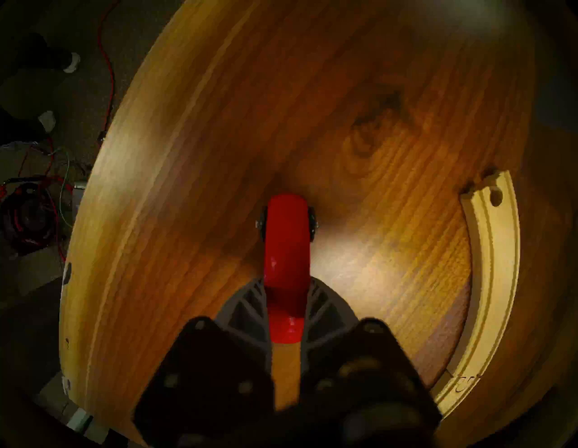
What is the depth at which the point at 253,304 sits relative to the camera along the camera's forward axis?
97 millimetres

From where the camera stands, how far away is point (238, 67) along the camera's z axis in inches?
4.60

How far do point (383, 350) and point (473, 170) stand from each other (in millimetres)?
135

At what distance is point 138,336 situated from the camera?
0.471 ft

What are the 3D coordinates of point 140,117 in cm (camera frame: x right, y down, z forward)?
(-8.7, -6.3, 12.0)

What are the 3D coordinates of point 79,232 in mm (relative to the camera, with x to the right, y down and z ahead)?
(-143, 7, 131)

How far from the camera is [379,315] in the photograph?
14.2 cm

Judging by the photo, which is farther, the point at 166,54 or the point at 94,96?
the point at 94,96

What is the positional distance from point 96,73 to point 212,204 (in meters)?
1.25

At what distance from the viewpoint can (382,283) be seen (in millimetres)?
138

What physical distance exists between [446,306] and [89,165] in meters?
1.25

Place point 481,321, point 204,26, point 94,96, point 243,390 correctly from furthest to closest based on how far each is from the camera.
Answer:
point 94,96 → point 481,321 → point 204,26 → point 243,390

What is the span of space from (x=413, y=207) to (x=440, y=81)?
83mm

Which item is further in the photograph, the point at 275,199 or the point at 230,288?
the point at 230,288

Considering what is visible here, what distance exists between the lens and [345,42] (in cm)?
11.5

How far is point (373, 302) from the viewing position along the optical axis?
5.53 inches

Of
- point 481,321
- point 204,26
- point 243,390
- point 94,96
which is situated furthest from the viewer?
point 94,96

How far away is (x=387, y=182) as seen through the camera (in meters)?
0.13

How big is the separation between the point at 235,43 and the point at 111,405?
0.32 meters

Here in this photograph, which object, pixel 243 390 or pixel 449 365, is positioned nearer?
pixel 243 390

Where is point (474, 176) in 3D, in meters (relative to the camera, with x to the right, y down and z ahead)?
(0.125, -0.030, 0.127)

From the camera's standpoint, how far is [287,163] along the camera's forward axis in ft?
0.41

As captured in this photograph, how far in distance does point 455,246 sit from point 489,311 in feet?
0.20
